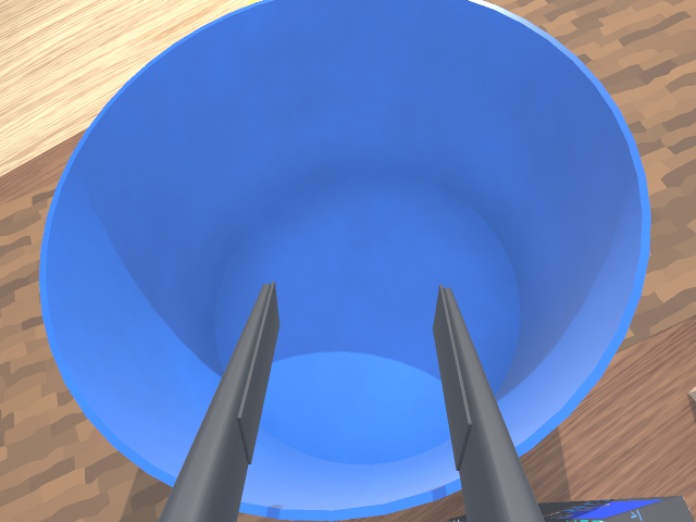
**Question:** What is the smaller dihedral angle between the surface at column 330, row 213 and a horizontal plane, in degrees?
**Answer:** 0 deg

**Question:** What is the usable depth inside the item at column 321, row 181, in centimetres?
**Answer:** 13 cm

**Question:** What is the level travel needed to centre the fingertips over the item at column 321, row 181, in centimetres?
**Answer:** 6 cm

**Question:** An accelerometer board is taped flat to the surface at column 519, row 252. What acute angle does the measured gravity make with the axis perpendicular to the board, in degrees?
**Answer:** 75 deg

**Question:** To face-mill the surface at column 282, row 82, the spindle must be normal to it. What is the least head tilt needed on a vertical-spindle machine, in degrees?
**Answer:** 87 deg

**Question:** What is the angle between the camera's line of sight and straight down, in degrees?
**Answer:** 26 deg

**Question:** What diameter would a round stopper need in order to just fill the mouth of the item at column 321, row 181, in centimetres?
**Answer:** 22 cm

